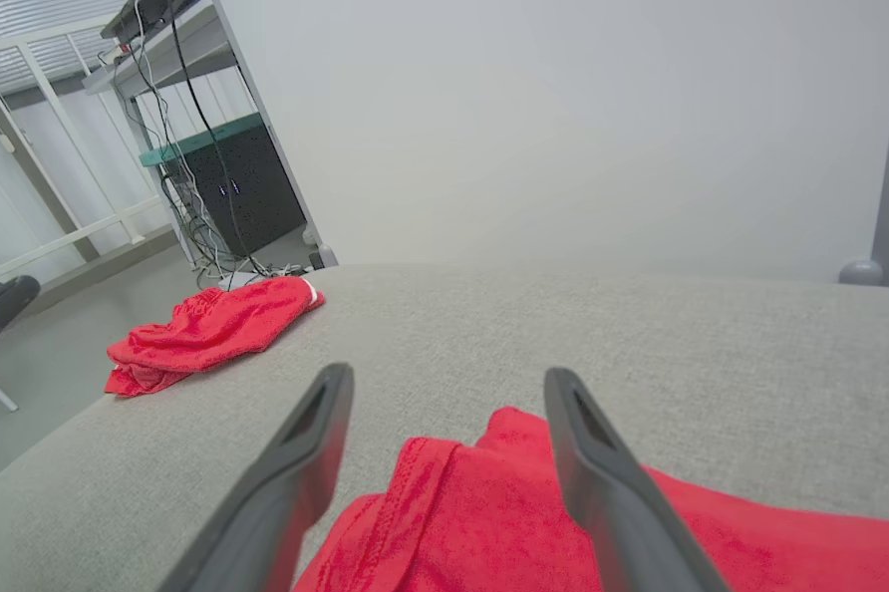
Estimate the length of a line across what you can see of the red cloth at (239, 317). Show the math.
Actual size ≈ 18.5 cm
Edge pixels: (117, 364), (313, 289)
Apparent size = √((313 − 117)² + (364 − 289)²) = 210 px
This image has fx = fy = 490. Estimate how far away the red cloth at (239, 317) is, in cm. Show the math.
Distance = focal length × actual size / apparent size = 490 × 18.5 / 210 = 43.2 cm
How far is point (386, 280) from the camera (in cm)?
51.9
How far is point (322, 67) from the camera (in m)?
0.820
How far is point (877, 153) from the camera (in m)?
0.455
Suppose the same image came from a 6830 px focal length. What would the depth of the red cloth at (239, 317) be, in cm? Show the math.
Distance = focal length × actual size / apparent size = 6830 × 18.5 / 210 = 601.7 cm
